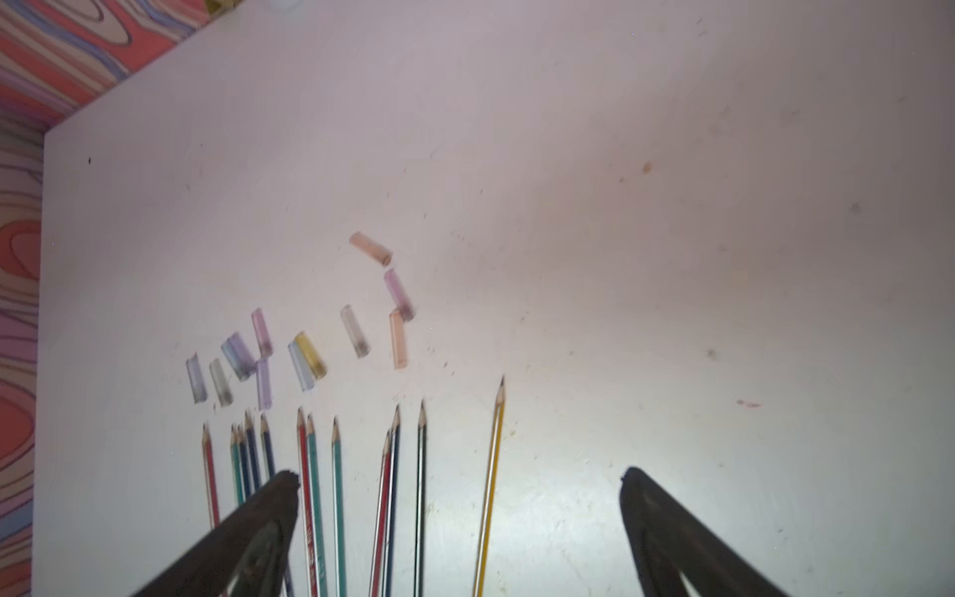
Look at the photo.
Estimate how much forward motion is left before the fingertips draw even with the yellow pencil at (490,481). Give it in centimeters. 11.6 centimeters.
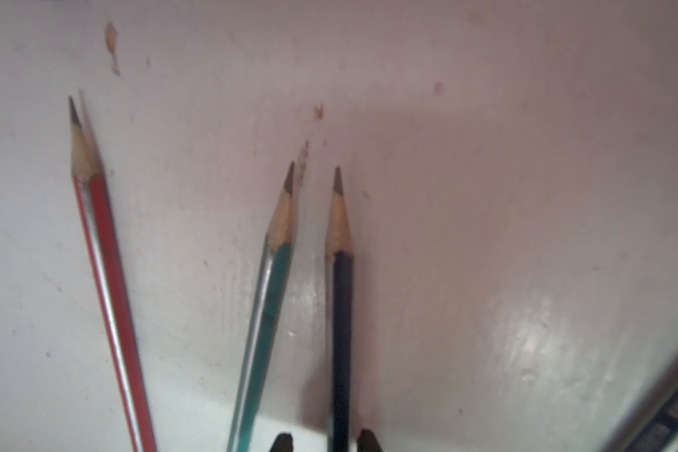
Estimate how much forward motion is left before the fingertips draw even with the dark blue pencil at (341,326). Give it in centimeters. 0.9 centimeters.
